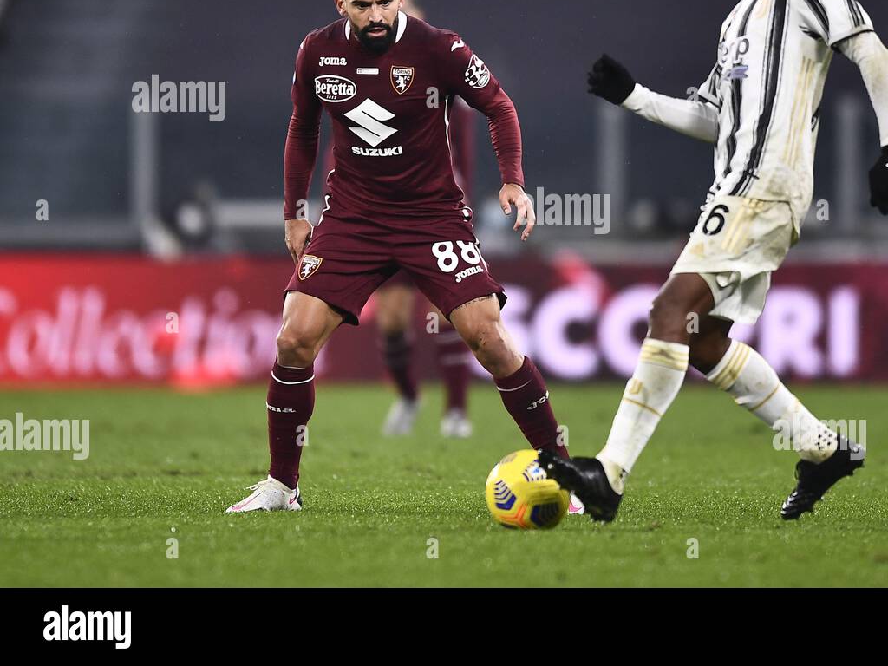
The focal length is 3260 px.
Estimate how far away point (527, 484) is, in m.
9.164
